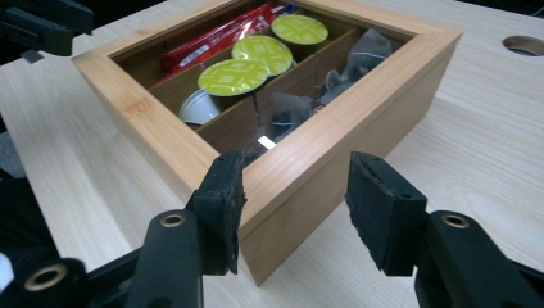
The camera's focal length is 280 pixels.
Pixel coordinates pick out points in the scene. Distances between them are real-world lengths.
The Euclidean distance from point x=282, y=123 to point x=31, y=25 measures 0.205 m.
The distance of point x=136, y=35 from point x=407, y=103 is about 0.245 m.
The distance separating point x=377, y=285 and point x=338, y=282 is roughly 0.026 m.
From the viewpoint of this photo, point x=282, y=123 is 0.224 m away.
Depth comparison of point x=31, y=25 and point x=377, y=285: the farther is point x=31, y=25.
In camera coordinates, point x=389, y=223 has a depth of 0.071 m.
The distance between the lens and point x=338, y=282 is 0.185 m.
